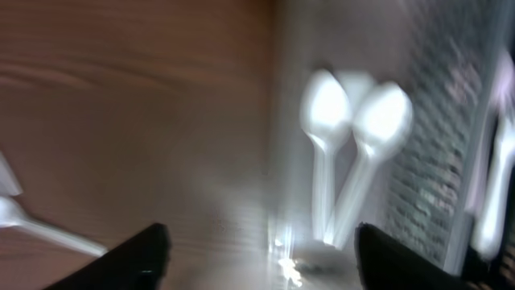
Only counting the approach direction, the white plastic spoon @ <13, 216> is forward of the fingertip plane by 14.2 centimeters.
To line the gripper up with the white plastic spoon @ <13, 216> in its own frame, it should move 26.0 centimeters left and 11.6 centimeters down.
